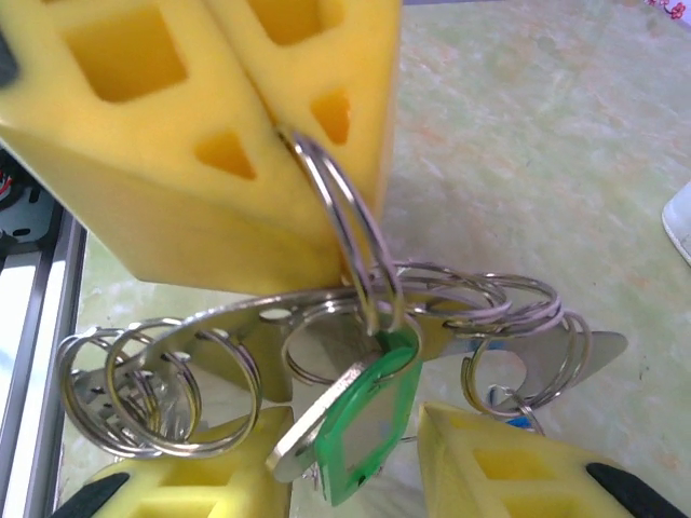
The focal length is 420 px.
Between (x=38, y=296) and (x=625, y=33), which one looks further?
(x=625, y=33)

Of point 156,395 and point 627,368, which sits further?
point 627,368

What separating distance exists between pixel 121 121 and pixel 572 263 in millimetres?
323

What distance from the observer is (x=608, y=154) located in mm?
382

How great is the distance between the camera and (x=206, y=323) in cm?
6.8

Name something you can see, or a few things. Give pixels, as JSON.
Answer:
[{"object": "green key", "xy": [362, 422]}, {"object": "flat metal plate", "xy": [232, 315]}, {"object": "blue key", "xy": [520, 424]}, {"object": "keyring", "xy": [337, 216]}]

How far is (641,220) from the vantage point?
335 mm

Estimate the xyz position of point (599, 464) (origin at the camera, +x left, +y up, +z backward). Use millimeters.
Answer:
(-39, -32, -64)

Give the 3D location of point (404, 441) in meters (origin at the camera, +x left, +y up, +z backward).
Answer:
(-0.030, -0.098, -0.225)

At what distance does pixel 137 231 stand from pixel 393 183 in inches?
12.02

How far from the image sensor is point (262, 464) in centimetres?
6.8

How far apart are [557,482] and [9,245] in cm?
33.9

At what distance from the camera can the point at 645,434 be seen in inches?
9.29

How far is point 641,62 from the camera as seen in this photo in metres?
0.488

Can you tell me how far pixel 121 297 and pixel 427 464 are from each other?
242mm

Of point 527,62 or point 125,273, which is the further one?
point 527,62

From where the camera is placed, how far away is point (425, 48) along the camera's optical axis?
1.560 feet

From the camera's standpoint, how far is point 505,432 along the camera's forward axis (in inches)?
2.95
